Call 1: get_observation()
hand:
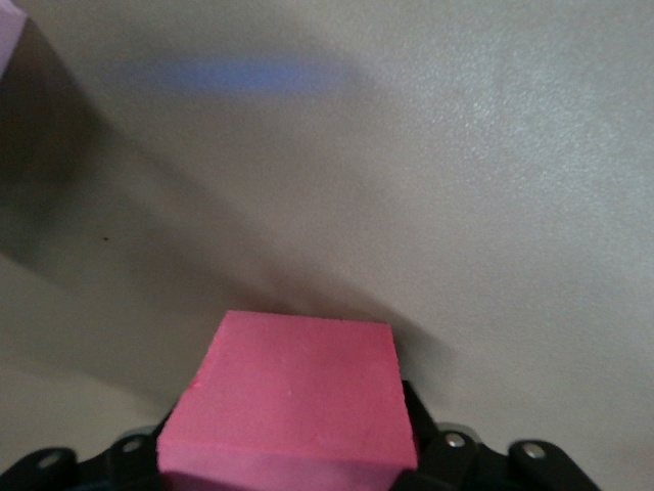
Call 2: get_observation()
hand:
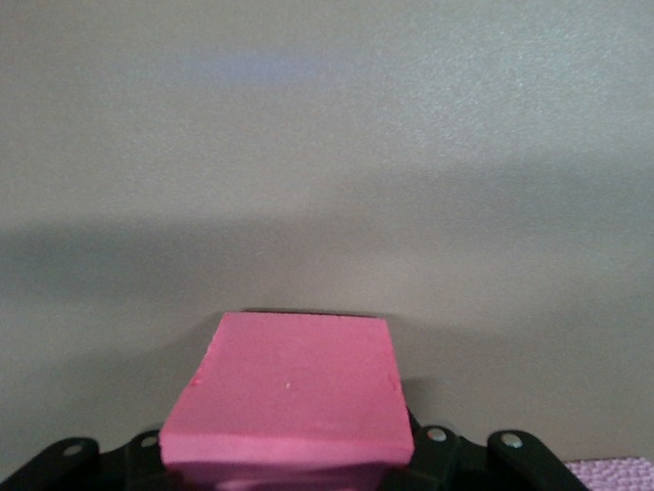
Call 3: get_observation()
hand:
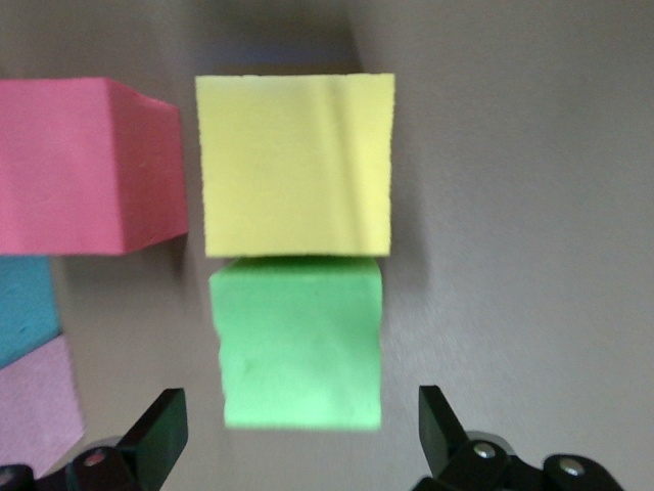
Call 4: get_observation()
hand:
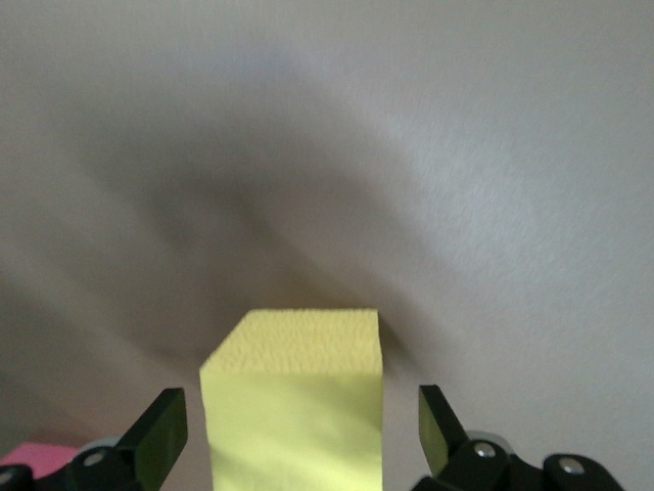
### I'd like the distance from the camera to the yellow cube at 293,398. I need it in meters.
0.121 m.

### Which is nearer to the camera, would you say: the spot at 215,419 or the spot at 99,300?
The spot at 215,419.

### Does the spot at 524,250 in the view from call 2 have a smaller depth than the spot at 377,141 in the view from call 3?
Nope.

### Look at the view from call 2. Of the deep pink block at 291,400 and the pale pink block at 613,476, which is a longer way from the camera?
The pale pink block.

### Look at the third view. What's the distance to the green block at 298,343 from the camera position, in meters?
0.137 m.

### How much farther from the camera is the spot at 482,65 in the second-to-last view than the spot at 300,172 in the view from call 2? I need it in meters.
0.032 m.

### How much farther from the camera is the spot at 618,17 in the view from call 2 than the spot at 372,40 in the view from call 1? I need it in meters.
0.022 m.

